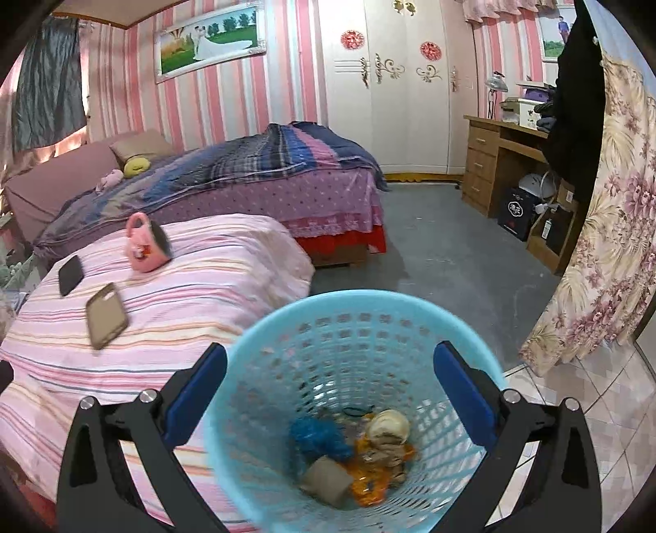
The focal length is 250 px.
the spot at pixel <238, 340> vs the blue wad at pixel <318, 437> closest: the spot at pixel <238, 340>
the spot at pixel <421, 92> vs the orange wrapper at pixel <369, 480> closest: the orange wrapper at pixel <369, 480>
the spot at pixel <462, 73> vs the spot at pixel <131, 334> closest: the spot at pixel <131, 334>
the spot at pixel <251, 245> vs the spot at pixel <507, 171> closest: the spot at pixel <251, 245>
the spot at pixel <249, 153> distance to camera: 1.054 meters
